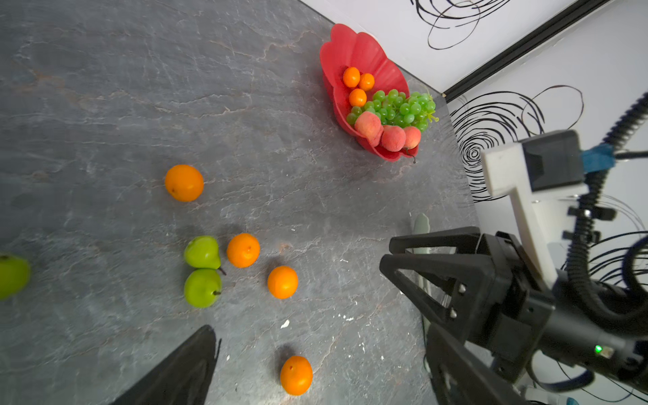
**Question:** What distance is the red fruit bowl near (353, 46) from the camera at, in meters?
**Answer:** 0.429 m

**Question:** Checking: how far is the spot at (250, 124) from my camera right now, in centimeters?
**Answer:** 30.2 cm

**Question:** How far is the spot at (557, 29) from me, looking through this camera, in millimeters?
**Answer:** 572 mm

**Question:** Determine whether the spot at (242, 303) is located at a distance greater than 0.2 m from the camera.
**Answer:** Yes

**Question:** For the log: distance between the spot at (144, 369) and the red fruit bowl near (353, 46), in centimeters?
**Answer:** 51.8 cm

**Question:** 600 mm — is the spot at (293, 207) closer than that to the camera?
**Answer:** Yes

